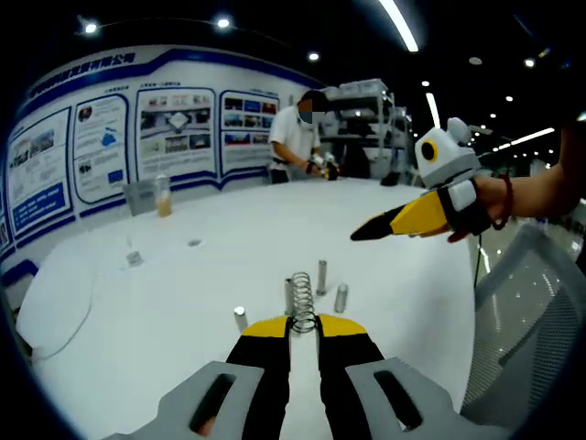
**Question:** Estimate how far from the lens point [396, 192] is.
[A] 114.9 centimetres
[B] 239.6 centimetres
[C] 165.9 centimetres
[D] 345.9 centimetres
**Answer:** A

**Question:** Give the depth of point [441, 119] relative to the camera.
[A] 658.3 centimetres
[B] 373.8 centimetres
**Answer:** B

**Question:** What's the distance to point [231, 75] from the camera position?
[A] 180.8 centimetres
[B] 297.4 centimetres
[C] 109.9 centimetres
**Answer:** A

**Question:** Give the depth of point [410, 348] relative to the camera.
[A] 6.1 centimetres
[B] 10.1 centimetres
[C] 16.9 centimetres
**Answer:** C

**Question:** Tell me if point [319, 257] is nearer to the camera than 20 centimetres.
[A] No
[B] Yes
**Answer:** A

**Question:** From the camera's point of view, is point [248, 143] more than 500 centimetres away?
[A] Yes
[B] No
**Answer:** B

